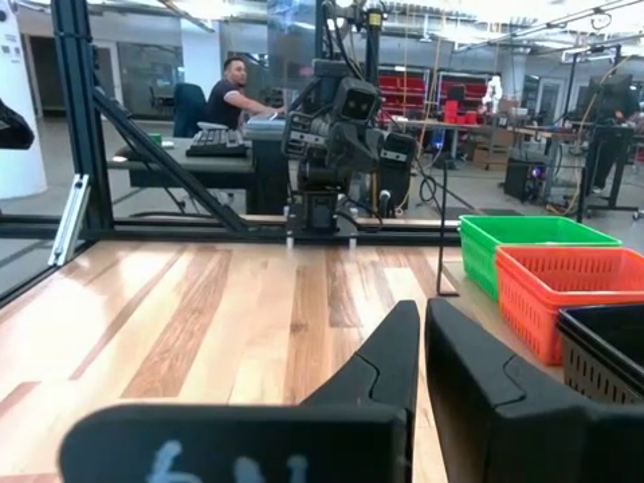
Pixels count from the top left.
- In image terms, is the orange basket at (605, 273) left of the end effector? Answer in JSON.
- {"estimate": false}
- how much further forward from the jaw tips to the orange basket
[centimeters] Roughly is fine. Answer in JSON.
- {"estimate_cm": 33}
